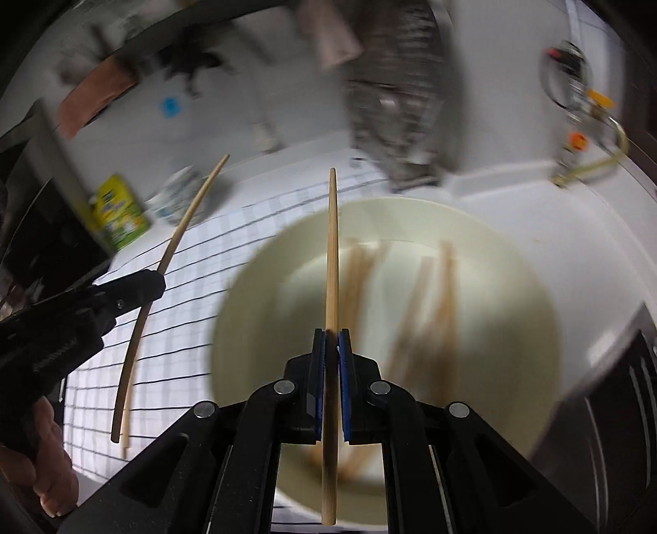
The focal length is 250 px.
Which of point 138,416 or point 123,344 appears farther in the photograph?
point 123,344

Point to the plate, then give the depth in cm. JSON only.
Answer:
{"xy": [254, 287], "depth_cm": 24.5}

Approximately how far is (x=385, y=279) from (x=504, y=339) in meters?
0.137

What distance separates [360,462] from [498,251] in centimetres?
22.4

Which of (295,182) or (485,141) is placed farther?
(295,182)

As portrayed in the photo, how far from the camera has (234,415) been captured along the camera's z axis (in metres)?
0.070

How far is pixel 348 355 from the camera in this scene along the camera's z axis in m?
0.098

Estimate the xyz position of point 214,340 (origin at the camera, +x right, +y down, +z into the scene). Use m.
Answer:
(-0.096, 0.050, 0.190)

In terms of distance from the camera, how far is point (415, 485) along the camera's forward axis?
0.040m

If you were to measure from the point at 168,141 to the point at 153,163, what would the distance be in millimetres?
65

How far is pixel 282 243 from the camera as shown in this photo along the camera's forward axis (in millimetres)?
255

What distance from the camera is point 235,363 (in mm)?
210

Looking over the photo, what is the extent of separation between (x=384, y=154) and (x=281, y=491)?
450mm

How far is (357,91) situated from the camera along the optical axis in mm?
370

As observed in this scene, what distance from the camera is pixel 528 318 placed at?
0.568 ft

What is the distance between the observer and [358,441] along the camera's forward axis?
66 millimetres

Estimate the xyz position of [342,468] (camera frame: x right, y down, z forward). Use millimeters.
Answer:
(10, 146, 156)
